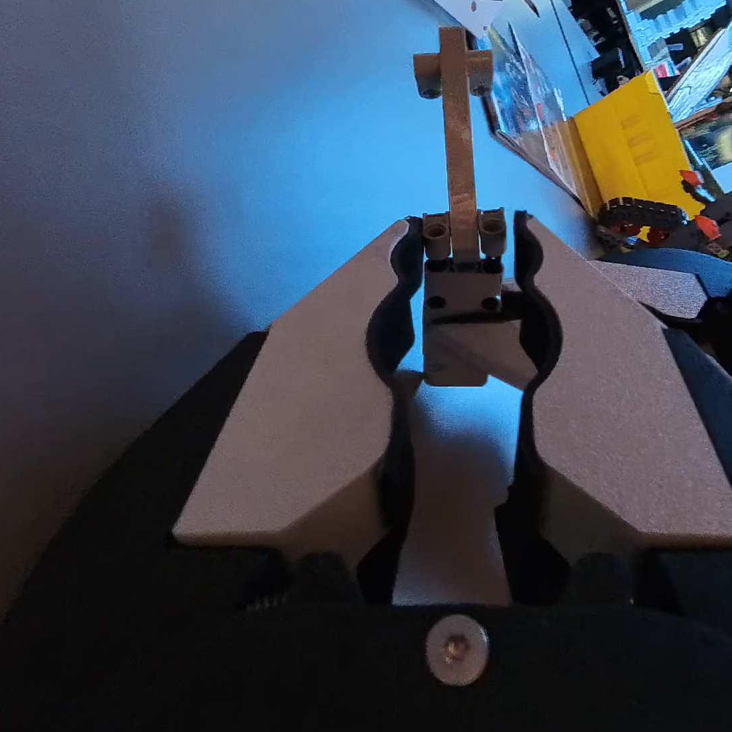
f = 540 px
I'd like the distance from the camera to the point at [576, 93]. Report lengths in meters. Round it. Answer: About 0.68 m from the camera.
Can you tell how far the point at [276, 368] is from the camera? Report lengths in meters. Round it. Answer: Roughly 0.09 m.
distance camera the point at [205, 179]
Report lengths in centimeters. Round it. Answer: It's about 14 cm away.
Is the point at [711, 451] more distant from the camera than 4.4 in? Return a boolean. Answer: False
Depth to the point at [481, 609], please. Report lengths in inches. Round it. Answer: Close to 2 in.
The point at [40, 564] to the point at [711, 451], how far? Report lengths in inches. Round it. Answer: I get 3 in.
